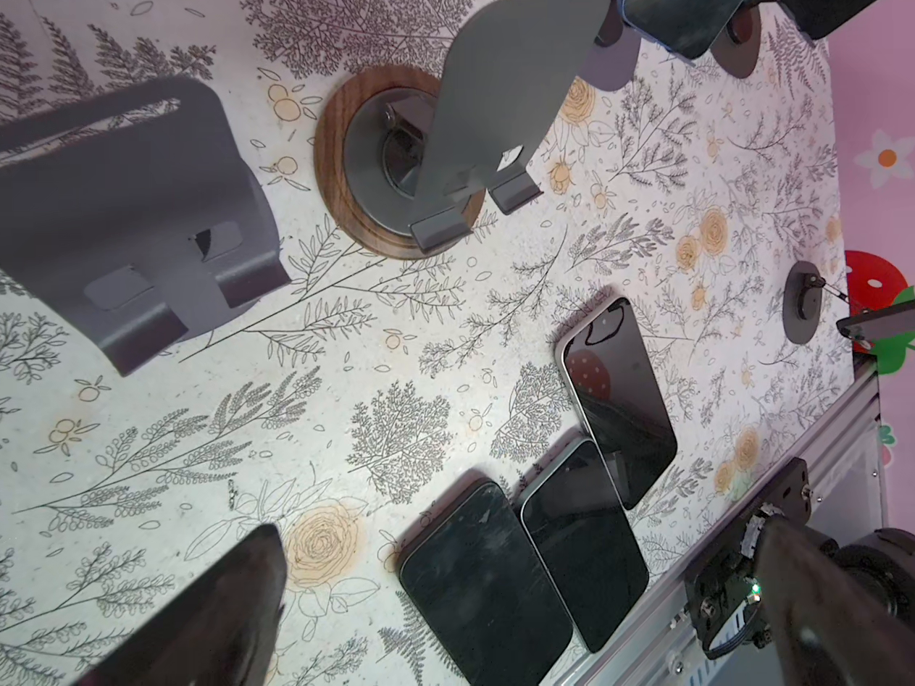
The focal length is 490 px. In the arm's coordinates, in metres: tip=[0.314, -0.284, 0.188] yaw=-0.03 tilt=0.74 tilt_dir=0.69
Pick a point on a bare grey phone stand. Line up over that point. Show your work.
Bare grey phone stand: pixel (127, 222)
Where the gripper would land: (314, 383)
Offset right in the image: about -0.065 m
Offset up in the image: about 0.064 m
Image right, in the arm's axes = (cos(yaw), sin(yaw)) = (cos(-0.03), sin(-0.03)) = (1.000, -0.030)
Image up, in the arm's axes = (-sin(yaw), cos(yaw)) = (0.030, 1.000)
Move = offset right * image right + offset up * image up = -0.065 * (1.000, -0.030) + 0.064 * (0.030, 1.000) = (-0.063, 0.066) m
Target = tip + move = (0.314, -0.284) + (-0.063, 0.066) = (0.251, -0.218) m
Distance to move = sqrt((-0.063)^2 + 0.066^2) = 0.091 m
Already lined up (within 0.02 m)? 0.091 >= 0.02, so no
